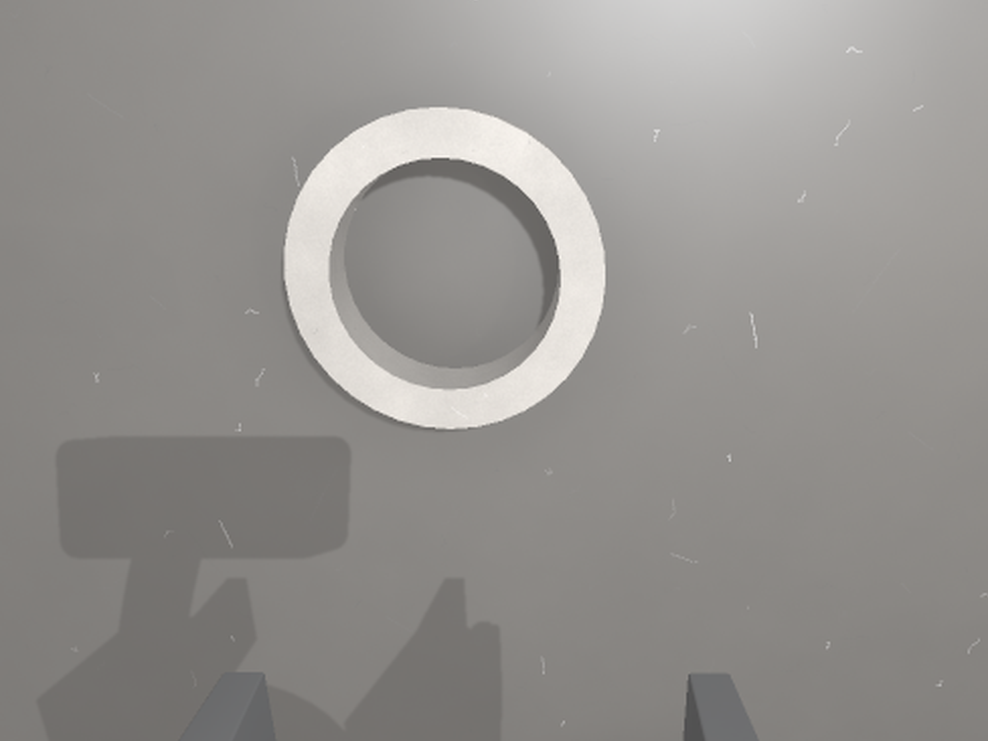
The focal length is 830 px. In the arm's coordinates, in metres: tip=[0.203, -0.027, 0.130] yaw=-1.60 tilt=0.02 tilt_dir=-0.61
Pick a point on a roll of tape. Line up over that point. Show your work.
Roll of tape: at (355, 337)
Going straight down, the gripper lands at: (512, 342)
Error right in the image ≈ -0.053 m
Error up in the image ≈ 0.008 m
Image right, in the arm's axes = (cos(yaw), sin(yaw)) = (cos(-1.60), sin(-1.60)) = (-0.029, -1.000)
Image up, in the arm's axes = (-sin(yaw), cos(yaw)) = (1.000, -0.029)
Move = error right · image right + error up · image up = -0.053 · (-0.029, -1.000) + 0.008 · (1.000, -0.029) = (0.010, 0.053) m
New position = tip + move = (0.203, -0.027) + (0.010, 0.053) = (0.213, 0.026) m
Distance to move = √(0.010² + 0.053²) = 0.054 m
Lined up before moving (within 0.02 m)? 0.054 ≥ 0.02, so no
